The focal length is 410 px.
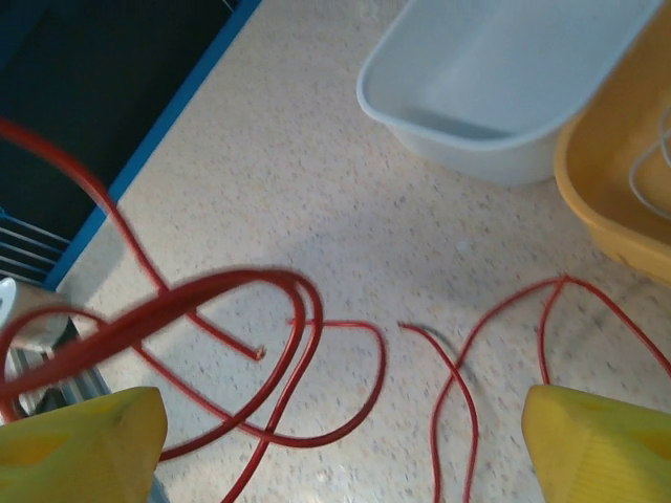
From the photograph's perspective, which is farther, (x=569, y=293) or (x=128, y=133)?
(x=128, y=133)

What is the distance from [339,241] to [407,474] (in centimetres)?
17.4

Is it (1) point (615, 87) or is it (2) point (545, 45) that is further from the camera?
(2) point (545, 45)

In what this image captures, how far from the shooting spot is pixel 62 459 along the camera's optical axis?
2.47 inches

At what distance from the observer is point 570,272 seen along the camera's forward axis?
0.782ft

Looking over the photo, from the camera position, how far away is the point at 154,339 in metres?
0.40

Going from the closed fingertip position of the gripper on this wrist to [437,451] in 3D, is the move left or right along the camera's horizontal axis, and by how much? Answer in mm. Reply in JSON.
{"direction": "right", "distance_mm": 57}

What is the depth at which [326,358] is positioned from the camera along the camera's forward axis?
0.30m

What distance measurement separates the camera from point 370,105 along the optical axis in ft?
0.94

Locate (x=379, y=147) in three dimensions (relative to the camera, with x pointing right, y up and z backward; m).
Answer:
(0.036, 0.093, -0.353)

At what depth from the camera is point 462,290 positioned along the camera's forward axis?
0.27 metres

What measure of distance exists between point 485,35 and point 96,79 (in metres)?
0.50

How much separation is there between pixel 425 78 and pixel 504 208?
5.32 inches

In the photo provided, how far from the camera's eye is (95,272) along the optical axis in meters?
0.51

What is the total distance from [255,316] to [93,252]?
319mm

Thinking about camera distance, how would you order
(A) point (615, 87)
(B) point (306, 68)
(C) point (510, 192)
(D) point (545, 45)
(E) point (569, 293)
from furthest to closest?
(B) point (306, 68)
(D) point (545, 45)
(C) point (510, 192)
(E) point (569, 293)
(A) point (615, 87)

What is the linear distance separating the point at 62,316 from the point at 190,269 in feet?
0.69

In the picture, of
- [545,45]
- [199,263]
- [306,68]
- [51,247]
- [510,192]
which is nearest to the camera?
[510,192]

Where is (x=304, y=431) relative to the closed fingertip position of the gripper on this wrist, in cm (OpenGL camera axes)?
(-2.4, -8.7, -19.0)

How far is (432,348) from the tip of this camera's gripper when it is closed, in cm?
18.1

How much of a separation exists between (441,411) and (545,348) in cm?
7.0

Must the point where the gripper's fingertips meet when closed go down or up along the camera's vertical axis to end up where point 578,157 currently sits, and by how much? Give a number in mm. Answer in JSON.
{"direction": "up", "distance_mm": 86}

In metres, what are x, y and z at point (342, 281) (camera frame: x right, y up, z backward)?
(0.004, -0.020, -0.317)

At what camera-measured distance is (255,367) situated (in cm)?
32.7

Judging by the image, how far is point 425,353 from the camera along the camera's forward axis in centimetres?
26.3

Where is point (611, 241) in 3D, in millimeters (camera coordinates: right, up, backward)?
(127, 7, -188)

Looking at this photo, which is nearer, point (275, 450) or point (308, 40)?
point (275, 450)
